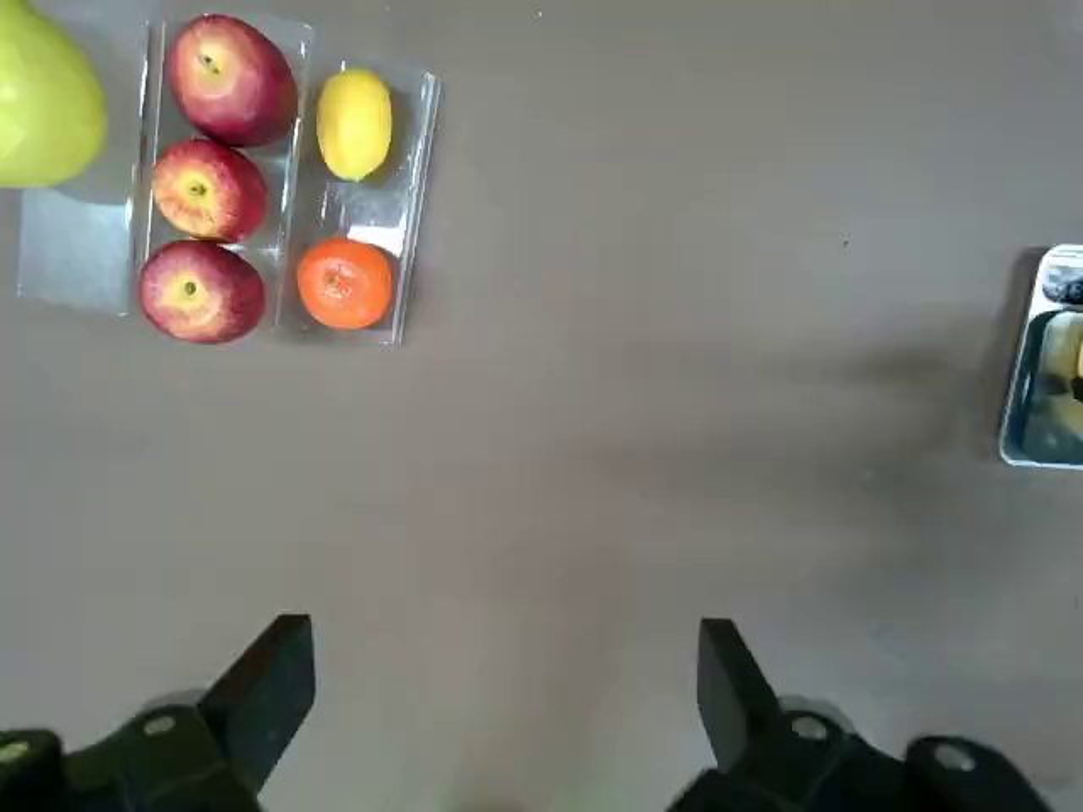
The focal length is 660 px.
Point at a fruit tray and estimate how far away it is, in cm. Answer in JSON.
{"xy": [1043, 410], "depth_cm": 60.6}
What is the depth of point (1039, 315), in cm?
59.4
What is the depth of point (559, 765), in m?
0.689
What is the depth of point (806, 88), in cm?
57.1
